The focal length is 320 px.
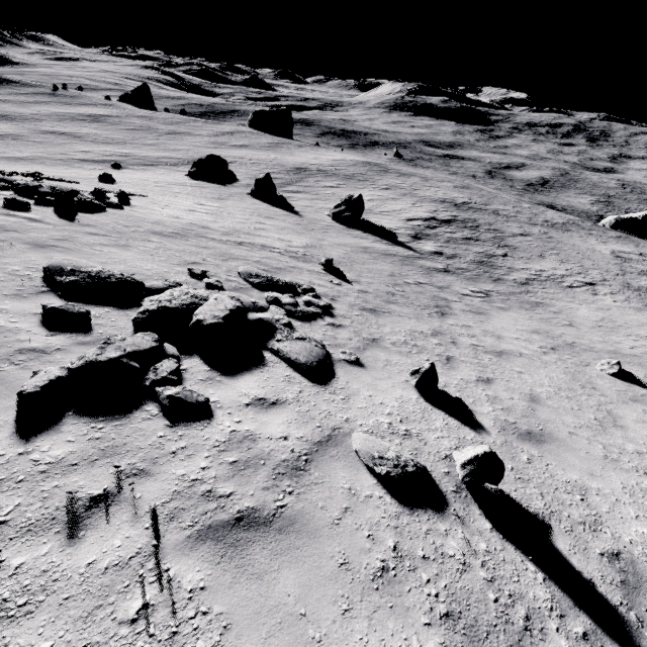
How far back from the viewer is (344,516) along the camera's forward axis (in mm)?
3709

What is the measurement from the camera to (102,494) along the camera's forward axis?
10.6 ft

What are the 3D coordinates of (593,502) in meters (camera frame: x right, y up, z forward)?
(4.35, -2.89, 5.21)

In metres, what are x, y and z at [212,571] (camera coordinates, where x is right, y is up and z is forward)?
(-0.98, -2.20, 2.87)

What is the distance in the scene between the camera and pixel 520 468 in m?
5.47

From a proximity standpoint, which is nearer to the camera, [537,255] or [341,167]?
[537,255]

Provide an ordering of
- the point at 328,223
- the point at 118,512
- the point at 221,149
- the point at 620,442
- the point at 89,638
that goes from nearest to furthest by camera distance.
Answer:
1. the point at 89,638
2. the point at 118,512
3. the point at 620,442
4. the point at 328,223
5. the point at 221,149

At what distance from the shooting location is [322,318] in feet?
30.2

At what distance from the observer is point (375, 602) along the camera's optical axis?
303cm

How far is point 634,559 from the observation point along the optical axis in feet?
14.4

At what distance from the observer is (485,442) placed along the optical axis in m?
5.84

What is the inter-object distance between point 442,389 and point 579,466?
2.70m

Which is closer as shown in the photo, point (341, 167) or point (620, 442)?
point (620, 442)

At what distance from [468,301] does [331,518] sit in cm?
1377

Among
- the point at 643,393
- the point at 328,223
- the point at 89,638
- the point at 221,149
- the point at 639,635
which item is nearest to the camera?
the point at 89,638

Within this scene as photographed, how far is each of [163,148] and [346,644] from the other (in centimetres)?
6203

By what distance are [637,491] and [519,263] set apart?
68.8ft

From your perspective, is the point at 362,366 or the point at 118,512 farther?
the point at 362,366

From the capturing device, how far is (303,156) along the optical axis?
5575 centimetres

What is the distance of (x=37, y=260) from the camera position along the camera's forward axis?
24.9ft

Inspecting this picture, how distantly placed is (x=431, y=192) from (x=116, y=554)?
149ft

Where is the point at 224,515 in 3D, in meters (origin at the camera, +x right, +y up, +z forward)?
(-1.02, -1.98, 3.34)

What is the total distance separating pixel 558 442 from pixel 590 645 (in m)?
3.95
